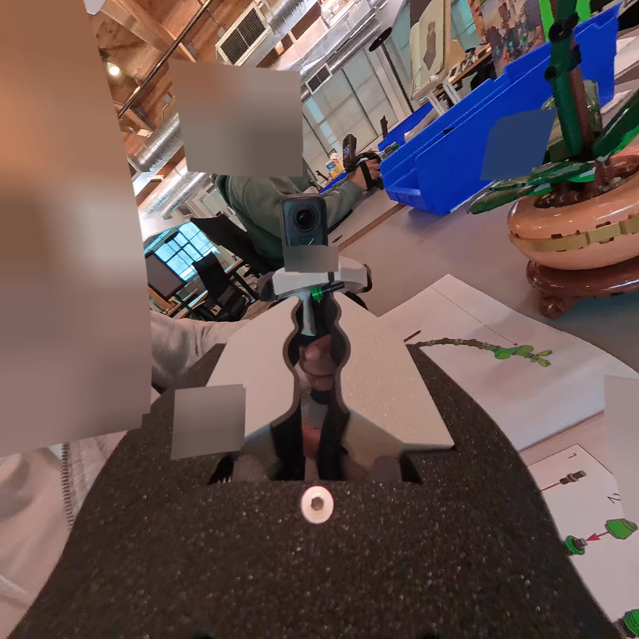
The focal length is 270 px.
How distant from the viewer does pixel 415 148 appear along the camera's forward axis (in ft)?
1.822

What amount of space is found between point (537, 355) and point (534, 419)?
1.80 inches

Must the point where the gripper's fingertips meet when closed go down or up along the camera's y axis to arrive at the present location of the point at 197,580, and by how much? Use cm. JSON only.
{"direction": "down", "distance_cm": 5.0}

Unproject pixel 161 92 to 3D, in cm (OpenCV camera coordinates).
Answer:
(-234.7, -337.1, 398.5)

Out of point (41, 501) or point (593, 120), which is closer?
point (593, 120)

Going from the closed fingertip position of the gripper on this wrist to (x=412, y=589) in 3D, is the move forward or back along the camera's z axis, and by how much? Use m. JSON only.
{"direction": "back", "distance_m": 0.103}

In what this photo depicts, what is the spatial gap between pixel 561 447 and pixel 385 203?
2.254 feet

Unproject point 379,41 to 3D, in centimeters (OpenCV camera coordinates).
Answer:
(87.3, -407.0, 391.9)

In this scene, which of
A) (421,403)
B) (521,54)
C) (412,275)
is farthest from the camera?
(521,54)

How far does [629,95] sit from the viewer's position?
1.177 feet

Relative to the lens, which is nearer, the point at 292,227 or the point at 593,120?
the point at 593,120

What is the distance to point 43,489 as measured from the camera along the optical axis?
191 mm

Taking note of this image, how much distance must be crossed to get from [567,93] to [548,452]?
7.13 inches

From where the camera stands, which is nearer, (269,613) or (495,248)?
(269,613)

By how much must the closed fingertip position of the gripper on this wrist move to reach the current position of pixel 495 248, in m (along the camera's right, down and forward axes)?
(0.190, -0.065, 0.143)

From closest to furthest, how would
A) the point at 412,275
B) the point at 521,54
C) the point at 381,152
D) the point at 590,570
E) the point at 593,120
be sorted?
1. the point at 590,570
2. the point at 593,120
3. the point at 412,275
4. the point at 521,54
5. the point at 381,152

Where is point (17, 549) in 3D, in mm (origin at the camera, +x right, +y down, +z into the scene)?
(-190, 145, 169)

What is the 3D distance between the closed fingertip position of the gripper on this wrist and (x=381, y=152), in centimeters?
109.2

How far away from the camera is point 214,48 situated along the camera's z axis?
3830 mm

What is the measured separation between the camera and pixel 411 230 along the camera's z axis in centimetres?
48.3

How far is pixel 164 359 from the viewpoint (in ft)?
1.201

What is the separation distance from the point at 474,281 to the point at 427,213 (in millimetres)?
279

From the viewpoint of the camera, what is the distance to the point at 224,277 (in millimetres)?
2705

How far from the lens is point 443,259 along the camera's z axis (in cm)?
33.7

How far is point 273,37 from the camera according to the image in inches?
137.83

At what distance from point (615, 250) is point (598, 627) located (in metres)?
0.177

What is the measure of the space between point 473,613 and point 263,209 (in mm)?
914
